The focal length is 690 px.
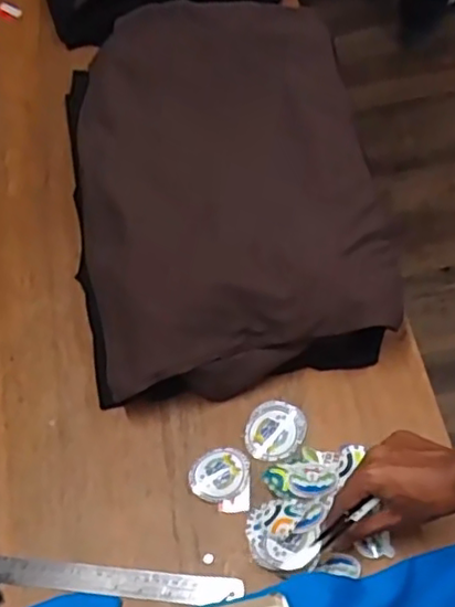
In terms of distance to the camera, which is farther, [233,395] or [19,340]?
[19,340]

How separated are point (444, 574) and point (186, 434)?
0.31 metres

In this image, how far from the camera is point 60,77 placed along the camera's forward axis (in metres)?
1.07

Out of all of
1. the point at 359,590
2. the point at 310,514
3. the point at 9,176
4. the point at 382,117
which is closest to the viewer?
the point at 359,590

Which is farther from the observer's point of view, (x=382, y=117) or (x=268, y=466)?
(x=382, y=117)

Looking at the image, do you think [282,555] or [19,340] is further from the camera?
[19,340]

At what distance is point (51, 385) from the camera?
81.2 cm

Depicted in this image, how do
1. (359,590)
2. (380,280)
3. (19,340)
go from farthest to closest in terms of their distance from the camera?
(19,340), (380,280), (359,590)

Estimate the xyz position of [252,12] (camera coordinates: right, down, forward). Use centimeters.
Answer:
(3.6, -35.8, 97.1)

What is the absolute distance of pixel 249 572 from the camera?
0.66m

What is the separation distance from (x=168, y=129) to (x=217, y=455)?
42.3 centimetres

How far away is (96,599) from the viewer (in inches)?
26.29

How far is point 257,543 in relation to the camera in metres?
0.67

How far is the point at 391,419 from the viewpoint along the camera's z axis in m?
0.73

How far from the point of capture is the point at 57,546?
0.71 metres

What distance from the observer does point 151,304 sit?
74.2cm

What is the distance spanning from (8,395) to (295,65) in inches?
21.70

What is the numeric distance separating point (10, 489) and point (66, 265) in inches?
11.23

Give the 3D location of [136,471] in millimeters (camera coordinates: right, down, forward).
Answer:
(-99, 184, 744)

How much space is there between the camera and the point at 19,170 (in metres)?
0.97

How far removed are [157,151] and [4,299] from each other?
257mm

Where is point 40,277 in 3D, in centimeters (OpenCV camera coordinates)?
(-22.4, -2.5, 88.8)

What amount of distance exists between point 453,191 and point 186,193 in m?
1.13
